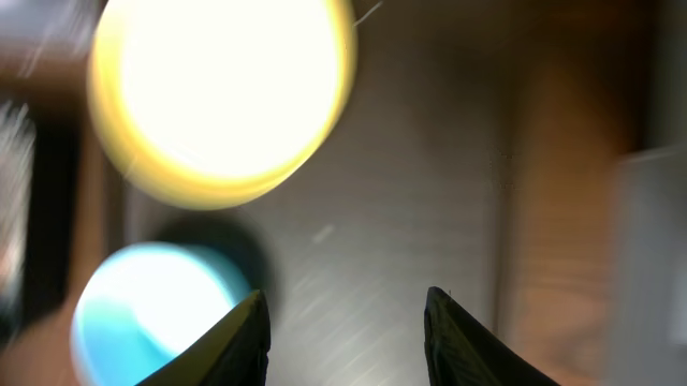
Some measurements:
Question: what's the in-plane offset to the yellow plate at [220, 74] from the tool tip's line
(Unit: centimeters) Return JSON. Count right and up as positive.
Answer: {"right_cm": -9.0, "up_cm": 4.3}

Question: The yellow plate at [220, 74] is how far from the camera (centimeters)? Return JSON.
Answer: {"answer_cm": 25.6}

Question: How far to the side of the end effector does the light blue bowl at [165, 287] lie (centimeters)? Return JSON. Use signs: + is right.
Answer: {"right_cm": -13.1}

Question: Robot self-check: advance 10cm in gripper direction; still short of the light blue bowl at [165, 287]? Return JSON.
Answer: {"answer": true}

